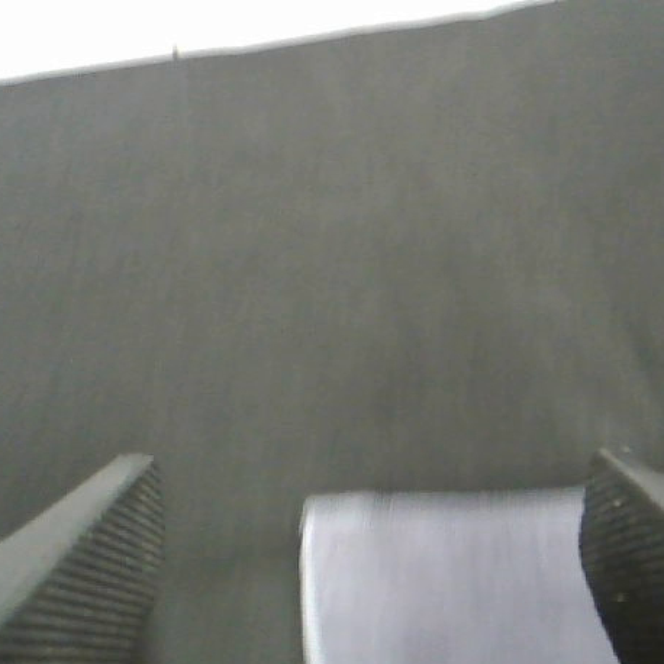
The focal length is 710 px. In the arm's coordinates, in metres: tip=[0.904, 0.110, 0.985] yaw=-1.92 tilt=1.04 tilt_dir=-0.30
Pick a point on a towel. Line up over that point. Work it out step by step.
Towel: at (448, 595)
Where the gripper would land: below the picture
Gap right in the picture ≈ 0.021 m
Gap up in the picture ≈ 0.064 m
Picture right, in the arm's axes = (cos(yaw), sin(yaw)) = (cos(-1.92), sin(-1.92)) = (-0.342, -0.940)
Picture up, in the arm's axes = (-sin(yaw), cos(yaw)) = (0.940, -0.342)
Move = gap right · picture right + gap up · picture up = 0.021 · (-0.342, -0.940) + 0.064 · (0.940, -0.342) = (0.053, -0.042) m
Target = tip + move = (0.904, 0.110) + (0.053, -0.042) = (0.957, 0.068) m
Distance to move = √(0.053² + (-0.042)²) = 0.068 m
Lined up to begin with (within 0.02 m)? 0.068 ≥ 0.02, so no
